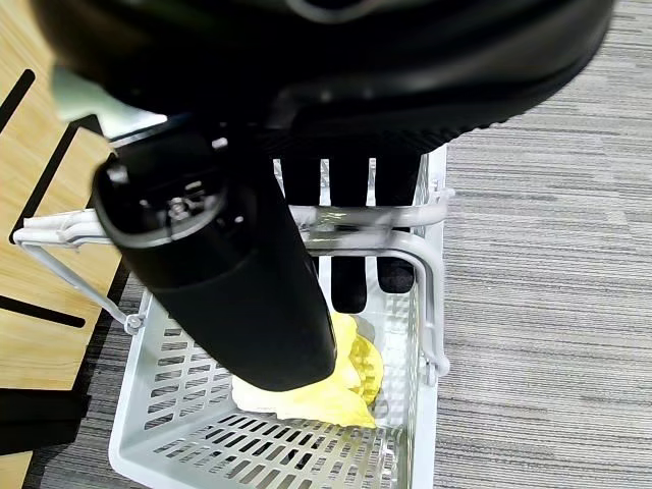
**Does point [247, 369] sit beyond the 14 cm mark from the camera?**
no

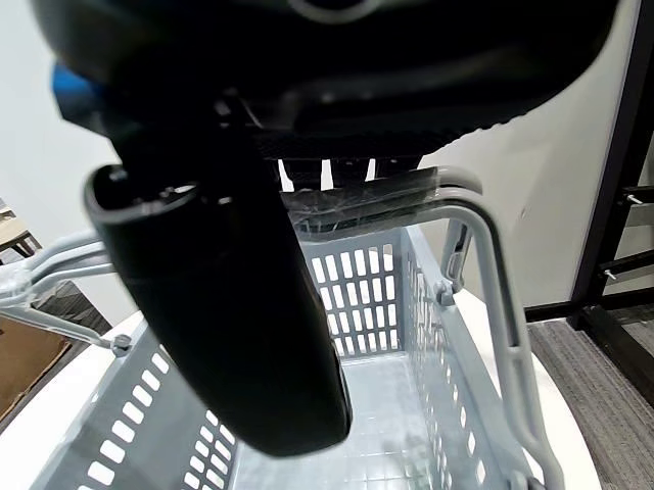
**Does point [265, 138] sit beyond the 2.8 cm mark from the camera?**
yes

